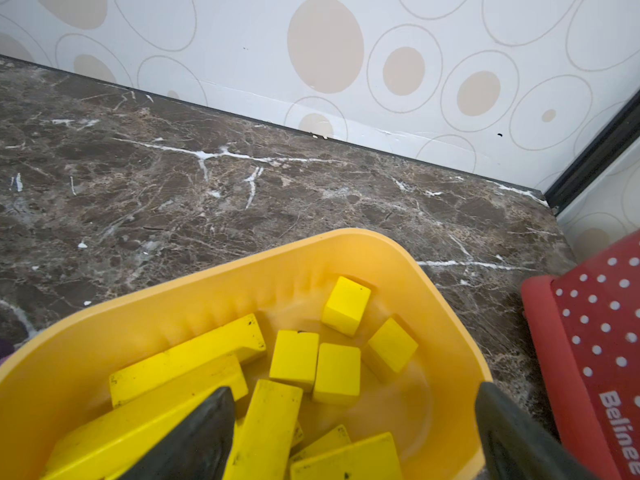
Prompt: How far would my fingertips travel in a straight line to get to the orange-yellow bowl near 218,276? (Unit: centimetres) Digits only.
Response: 12.8

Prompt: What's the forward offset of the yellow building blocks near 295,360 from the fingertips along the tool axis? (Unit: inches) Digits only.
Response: 2.8

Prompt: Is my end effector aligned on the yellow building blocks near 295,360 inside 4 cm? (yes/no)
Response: No.

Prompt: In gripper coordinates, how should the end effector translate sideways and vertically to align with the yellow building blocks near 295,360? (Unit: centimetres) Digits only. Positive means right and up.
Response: (-4.1, -6.4)

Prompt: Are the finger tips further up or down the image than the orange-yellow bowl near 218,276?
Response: Down.

